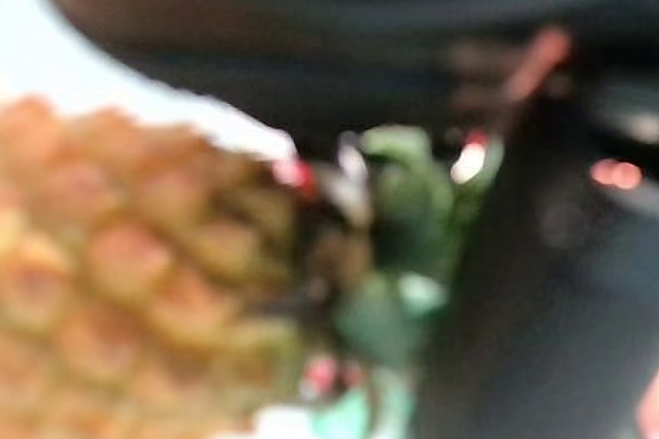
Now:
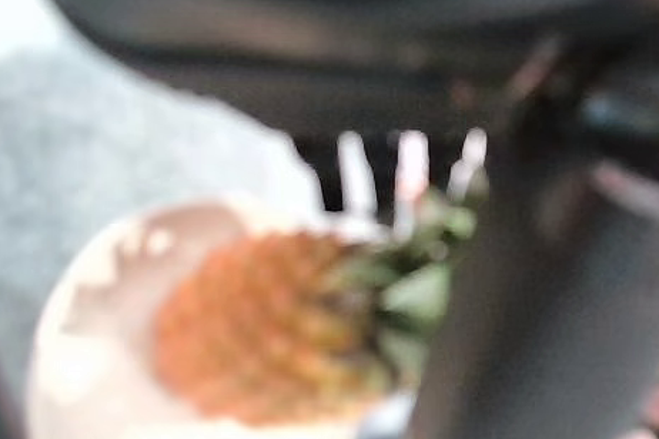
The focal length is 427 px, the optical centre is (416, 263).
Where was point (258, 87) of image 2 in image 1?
on the gripper
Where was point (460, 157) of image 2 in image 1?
moved
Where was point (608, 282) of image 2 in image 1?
on the gripper
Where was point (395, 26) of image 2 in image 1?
on the gripper
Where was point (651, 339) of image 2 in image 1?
on the gripper
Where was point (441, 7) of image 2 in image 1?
on the gripper
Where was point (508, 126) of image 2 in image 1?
on the gripper
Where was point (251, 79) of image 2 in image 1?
on the gripper
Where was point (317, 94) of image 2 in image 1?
on the gripper
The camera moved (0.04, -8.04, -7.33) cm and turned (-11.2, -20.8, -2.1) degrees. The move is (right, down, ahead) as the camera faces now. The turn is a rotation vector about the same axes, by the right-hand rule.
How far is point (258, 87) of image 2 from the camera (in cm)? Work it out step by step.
Same point in image 1: it moves with the camera, so can't triangulate
Depth ≈ 5.8 cm
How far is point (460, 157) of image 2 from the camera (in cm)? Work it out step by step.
Same point in image 1: it moved, so can't triangulate
Depth ≈ 11.6 cm
